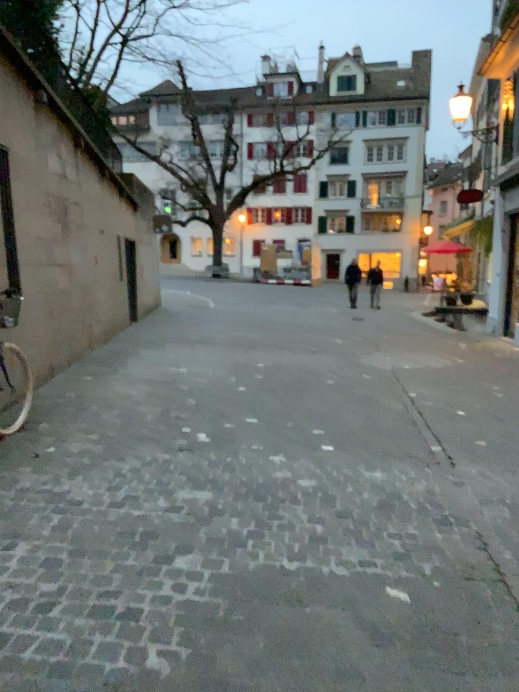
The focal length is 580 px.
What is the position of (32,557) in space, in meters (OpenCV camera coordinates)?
(-1.02, 0.99, 2.61)

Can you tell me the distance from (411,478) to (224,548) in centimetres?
159

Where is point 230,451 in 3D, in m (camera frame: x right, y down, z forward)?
(-0.21, 0.82, 4.21)

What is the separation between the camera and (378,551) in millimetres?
2801

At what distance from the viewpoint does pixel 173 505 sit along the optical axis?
3217mm

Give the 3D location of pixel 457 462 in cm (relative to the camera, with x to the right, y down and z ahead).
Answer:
(143, 89, 418)

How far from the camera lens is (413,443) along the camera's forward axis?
15.0 feet

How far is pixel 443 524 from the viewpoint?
3141mm

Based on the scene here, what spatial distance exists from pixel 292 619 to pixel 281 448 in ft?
6.91

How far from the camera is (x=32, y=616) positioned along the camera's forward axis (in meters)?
2.19

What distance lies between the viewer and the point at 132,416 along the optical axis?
16.4 ft

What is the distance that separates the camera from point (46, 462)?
381 centimetres

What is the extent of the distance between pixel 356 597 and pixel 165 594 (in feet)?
2.59

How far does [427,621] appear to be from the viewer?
2250 millimetres

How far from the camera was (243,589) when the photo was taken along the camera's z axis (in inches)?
95.3

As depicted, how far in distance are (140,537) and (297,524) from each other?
0.82 m
